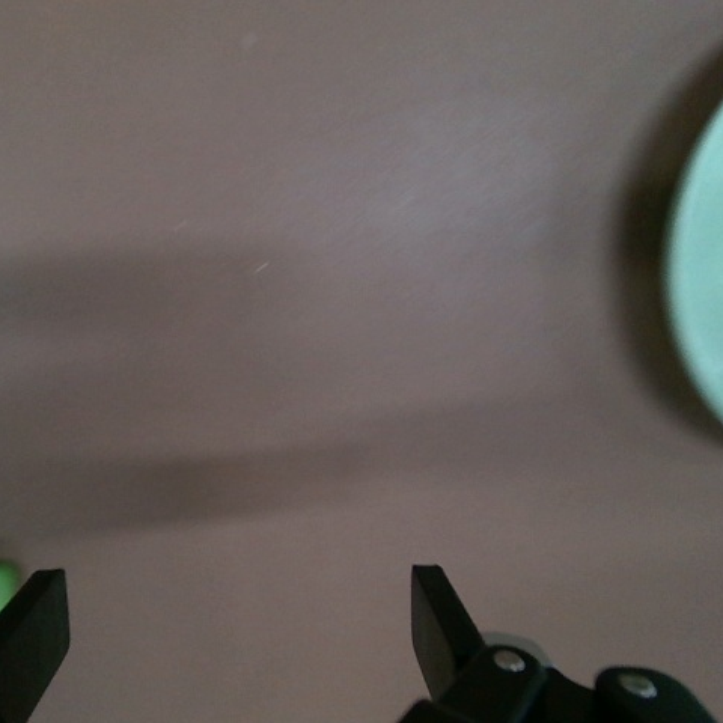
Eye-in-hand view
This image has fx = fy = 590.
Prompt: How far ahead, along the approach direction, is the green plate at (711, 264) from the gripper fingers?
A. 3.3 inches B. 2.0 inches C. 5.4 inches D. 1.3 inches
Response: A

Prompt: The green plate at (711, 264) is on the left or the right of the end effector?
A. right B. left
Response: A

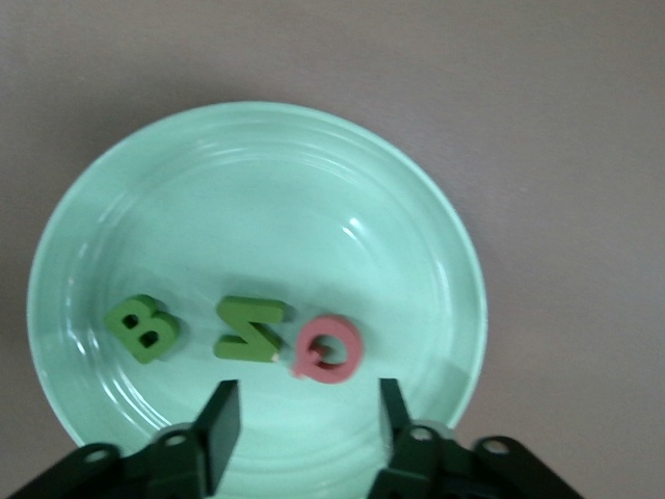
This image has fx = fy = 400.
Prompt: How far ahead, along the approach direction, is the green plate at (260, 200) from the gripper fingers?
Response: 1.0 inches

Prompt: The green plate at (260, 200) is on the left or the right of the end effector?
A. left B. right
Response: A

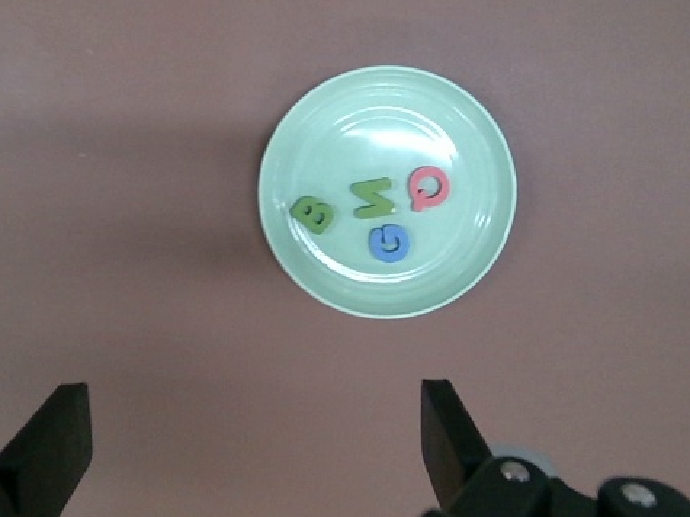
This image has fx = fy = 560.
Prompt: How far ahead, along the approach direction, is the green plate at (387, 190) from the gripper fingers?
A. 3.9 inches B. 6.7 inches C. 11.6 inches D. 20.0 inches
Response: C

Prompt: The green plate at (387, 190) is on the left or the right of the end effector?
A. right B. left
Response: A

